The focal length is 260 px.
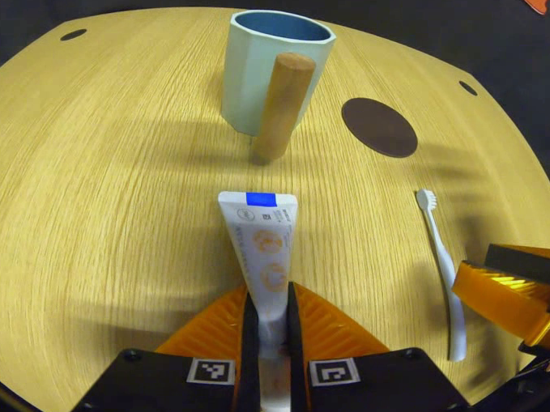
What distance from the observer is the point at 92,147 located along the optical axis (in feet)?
0.61

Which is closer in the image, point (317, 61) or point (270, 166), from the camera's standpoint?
point (317, 61)

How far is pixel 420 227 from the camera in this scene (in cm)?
20.3

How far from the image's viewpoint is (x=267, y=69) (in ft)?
0.52

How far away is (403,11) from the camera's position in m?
0.35

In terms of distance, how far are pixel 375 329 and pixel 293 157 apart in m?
0.17

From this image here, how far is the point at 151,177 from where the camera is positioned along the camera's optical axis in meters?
0.18

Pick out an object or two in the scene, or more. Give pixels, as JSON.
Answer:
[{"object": "toothpaste tube", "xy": [263, 247]}]

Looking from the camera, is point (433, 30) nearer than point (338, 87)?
No

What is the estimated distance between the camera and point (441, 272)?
0.19m

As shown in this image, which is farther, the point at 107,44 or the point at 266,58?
the point at 107,44

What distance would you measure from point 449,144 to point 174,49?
397 mm

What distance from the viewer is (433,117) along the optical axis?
294mm

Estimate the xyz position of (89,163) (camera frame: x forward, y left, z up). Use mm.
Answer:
(177, 158, 37)

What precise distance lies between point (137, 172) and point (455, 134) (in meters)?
0.39

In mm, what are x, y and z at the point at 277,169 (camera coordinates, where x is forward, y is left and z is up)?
(205, -2, 33)

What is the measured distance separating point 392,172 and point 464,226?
10.3cm

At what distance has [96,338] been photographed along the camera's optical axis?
0.12 meters
